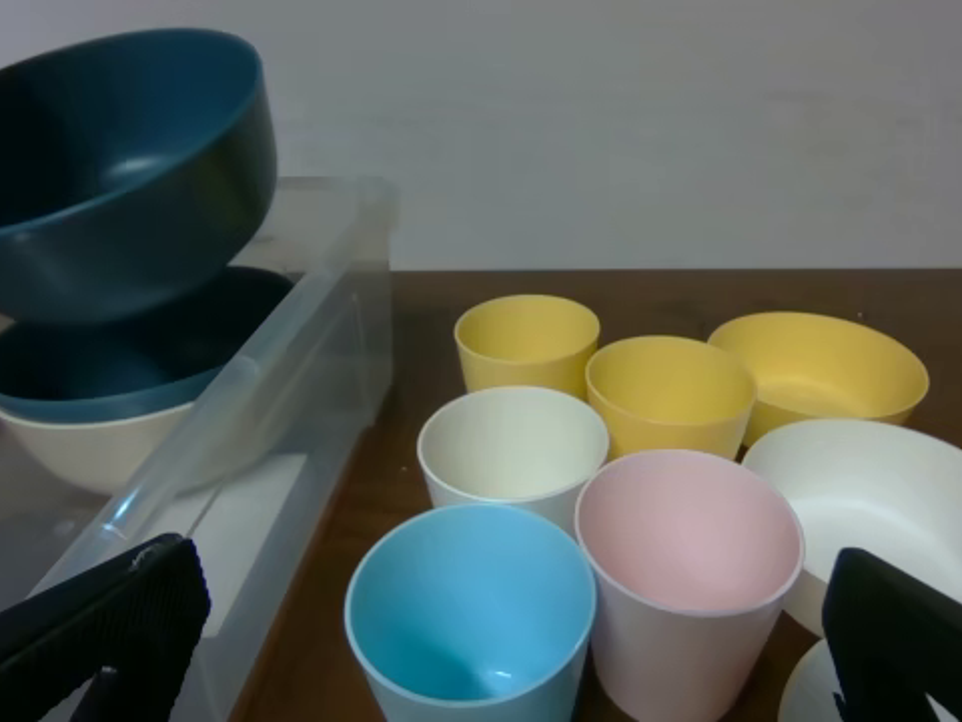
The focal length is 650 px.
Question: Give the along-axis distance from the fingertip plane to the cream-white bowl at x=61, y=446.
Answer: 19.0 cm

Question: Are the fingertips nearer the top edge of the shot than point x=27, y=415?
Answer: No

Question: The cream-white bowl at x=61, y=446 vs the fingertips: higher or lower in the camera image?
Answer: Higher

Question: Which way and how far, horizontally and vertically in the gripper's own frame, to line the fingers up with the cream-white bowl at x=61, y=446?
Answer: Left 21.4 cm and down 9.5 cm

